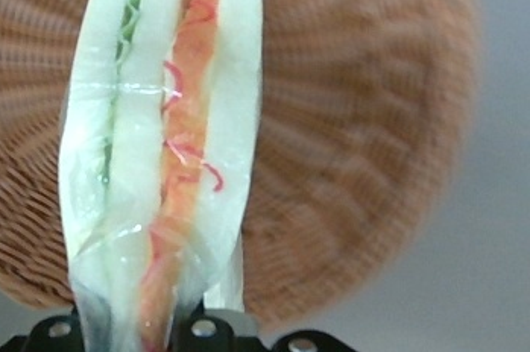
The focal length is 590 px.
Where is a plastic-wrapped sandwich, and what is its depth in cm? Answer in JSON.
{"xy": [164, 88], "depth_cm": 15.8}
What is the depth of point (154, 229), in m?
0.140
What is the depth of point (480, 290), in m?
0.340
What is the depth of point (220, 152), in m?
0.150
